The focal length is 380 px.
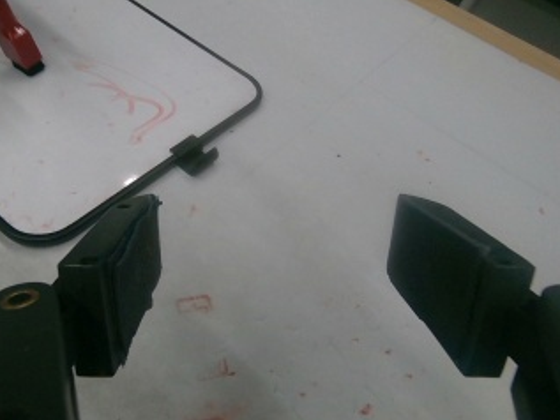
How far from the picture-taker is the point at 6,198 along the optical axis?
0.151m

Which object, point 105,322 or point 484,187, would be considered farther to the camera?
point 484,187

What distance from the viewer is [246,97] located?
227mm

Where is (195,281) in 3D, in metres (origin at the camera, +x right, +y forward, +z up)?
(-0.035, 0.155, -0.029)

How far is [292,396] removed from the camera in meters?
0.140

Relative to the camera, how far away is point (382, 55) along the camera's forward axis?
0.296m

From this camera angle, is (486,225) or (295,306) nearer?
(295,306)

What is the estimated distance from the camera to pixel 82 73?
0.203 m

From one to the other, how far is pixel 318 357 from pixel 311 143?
0.118 metres

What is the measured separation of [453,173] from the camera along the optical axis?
0.235 metres

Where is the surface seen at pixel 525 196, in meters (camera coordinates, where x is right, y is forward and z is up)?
(0.144, 0.239, 0.008)

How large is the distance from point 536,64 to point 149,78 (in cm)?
33.0

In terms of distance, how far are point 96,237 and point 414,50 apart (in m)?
0.306

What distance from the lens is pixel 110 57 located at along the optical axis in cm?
21.7

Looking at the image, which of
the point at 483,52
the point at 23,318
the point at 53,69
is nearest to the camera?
the point at 23,318

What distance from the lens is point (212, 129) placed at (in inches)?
7.96

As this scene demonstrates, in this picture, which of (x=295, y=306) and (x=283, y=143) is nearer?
(x=295, y=306)

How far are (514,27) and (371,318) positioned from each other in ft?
5.212

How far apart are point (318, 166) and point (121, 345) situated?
6.15 inches

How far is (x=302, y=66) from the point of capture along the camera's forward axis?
263 mm

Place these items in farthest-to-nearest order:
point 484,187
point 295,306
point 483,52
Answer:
point 483,52
point 484,187
point 295,306

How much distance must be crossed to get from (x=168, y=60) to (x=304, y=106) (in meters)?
0.088

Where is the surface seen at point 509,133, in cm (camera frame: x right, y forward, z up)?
(15.5, 27.4, 5.2)
